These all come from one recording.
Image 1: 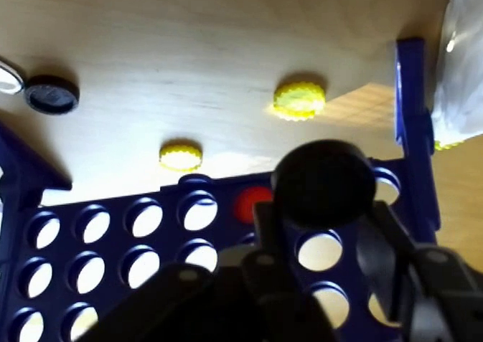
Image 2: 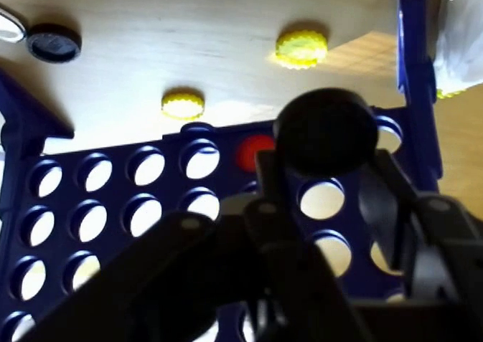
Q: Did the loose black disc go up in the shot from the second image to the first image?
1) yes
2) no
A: 2
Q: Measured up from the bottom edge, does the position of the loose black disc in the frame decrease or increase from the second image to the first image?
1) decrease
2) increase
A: 1
